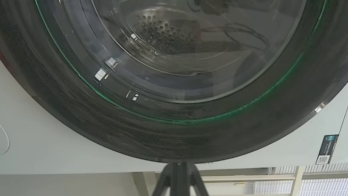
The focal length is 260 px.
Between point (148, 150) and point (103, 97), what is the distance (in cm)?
10.8

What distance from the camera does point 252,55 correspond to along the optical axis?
1.246 feet

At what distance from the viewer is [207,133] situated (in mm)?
405

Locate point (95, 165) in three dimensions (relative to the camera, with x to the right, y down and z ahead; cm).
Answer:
(-13.7, 11.7, 44.7)

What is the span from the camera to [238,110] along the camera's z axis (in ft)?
1.281

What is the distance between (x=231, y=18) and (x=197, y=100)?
127mm

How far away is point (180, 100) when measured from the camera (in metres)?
0.414

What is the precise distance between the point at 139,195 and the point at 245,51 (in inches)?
54.72

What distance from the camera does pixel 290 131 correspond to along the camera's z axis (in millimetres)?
365

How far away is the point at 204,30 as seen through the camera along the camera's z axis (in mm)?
383

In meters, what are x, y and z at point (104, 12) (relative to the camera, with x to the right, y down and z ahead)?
(-0.095, -0.116, 0.384)

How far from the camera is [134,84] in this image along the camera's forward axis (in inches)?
16.35

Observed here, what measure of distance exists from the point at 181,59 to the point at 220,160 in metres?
0.165

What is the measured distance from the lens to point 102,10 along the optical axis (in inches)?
15.04

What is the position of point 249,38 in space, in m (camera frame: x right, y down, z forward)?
(0.106, -0.082, 0.372)

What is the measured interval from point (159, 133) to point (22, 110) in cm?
23.0

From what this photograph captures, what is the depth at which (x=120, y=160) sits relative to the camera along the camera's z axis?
0.438m

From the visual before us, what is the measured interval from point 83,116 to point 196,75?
0.597ft
